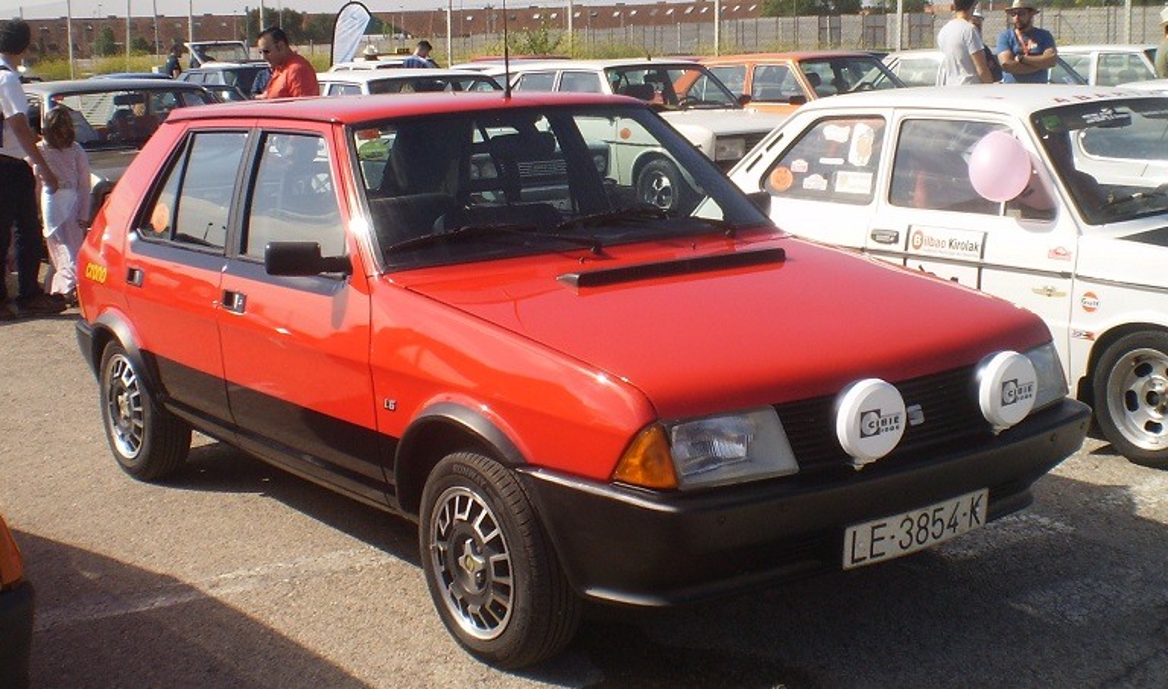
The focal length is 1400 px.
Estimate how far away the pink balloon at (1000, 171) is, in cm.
626.2
